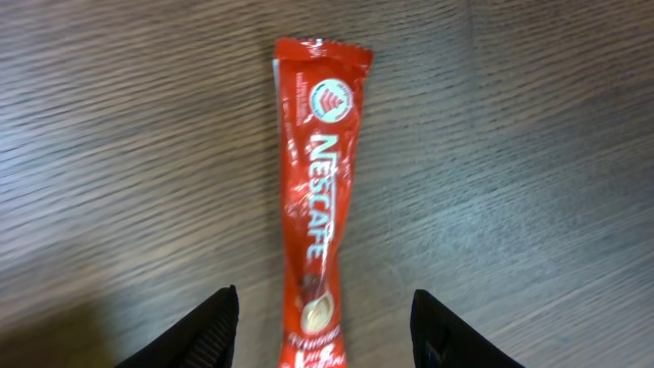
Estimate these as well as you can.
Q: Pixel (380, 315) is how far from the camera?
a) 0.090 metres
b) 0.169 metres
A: b) 0.169 metres
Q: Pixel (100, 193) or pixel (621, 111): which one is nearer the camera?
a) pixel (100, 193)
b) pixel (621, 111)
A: a) pixel (100, 193)
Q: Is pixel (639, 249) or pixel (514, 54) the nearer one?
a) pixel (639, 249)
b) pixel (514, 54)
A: b) pixel (514, 54)
